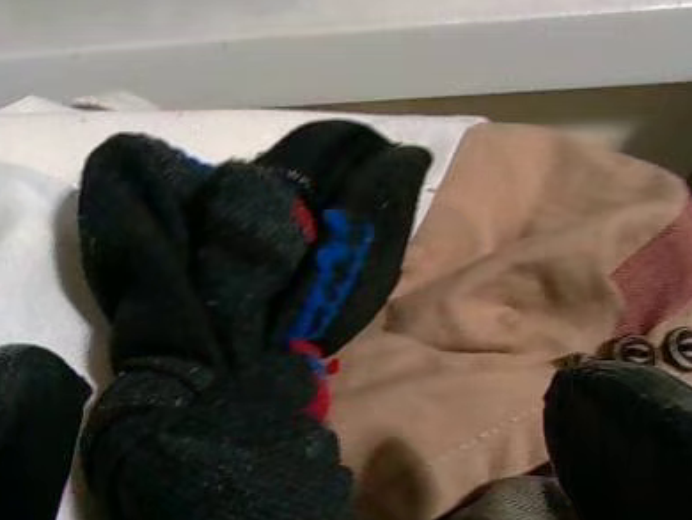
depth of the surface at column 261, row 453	9.2 centimeters.
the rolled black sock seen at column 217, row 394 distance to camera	10.3 centimeters.
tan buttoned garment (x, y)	column 529, row 325
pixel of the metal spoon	Not in the image.
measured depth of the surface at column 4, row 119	18.3 centimeters.
